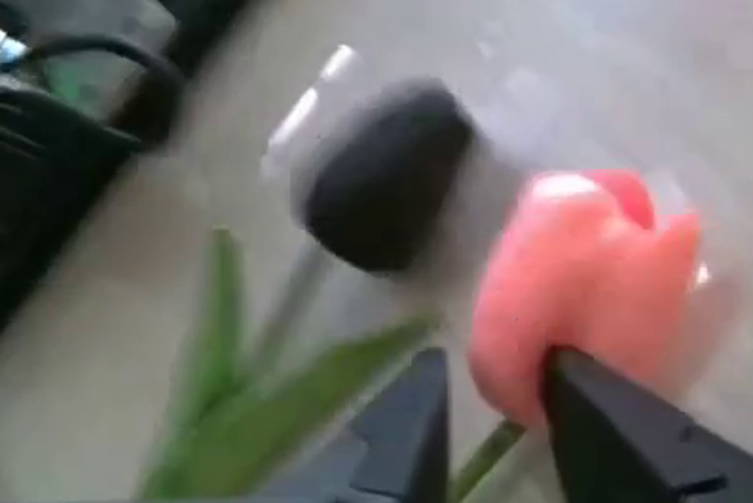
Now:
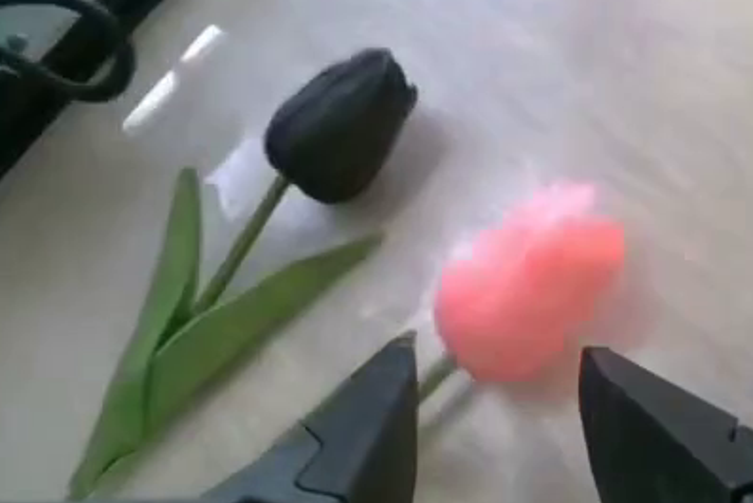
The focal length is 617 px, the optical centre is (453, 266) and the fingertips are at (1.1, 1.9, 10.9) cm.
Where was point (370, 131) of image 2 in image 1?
[419, 188]
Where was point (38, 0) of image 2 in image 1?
[103, 47]
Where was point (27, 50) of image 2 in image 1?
[96, 102]
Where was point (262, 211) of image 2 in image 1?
[302, 285]
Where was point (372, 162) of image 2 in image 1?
[425, 220]
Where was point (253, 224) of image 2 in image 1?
[291, 300]
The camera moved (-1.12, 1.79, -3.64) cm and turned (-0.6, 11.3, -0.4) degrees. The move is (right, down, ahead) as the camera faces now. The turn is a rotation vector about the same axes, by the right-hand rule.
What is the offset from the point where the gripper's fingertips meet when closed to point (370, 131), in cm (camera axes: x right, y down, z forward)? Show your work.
In image 1: (419, 188)
Lens distortion: small
With the camera's turn undone = (419, 188) rotated by (0.6, -11.3, 0.4) degrees = (294, 178)
Disparity in x = 294 − 370 = -76 px
Pixels from centre = 294 − 453 = -159 px
Depth = (focal length × move right − pixels from centre × move ahead) / disparity = (617 × (-1.12) − (-159) × (-3.64)) / (-76) = (-691.04 − 578.76) / (-76) = -1269.8 / (-76) = 16.7 cm
Right of the camera = (x − centre x) × depth / focal length = (370 − 453) × 16.7 / 617 = -2.2 cm
Down from the camera = (y − centre y) × depth / focal length = (131 − 266) × 16.7 / 617 = -3.7 cm
From the fingertips = (right, down, depth) − fingertips = (-2.2, -3.7, 16.7) − (1.1, 1.9, 10.9) = (-3.3, -5.6, 5.8) cm
Between the fingers? no
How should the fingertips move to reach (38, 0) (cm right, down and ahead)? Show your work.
In image 1: (103, 47)
Lens distortion: small
With the camera's turn undone = (103, 47) rotated by (0.6, -11.3, 0.4) degrees = (-81, 3)
Disparity in x = -81 − 38 = -119 px
Pixels from centre = -81 − 453 = -534 px
Depth = (focal length × move right − pixels from centre × move ahead) / disparity = (617 × (-1.12) − (-534) × (-3.64)) / (-119) = (-691.04 − 1943.76) / (-119) = -2634.8 / (-119) = 22.1 cm
Right of the camera ≈ -15.1 cm
Down from the camera ≈ -9.7 cm
From the fingertips = (right, down, depth) − fingertips = (-15.1, -9.7, 22.1) − (1.1, 1.9, 10.9) = (-16.2, -11.6, 11.2) cm
Between the fingers? no
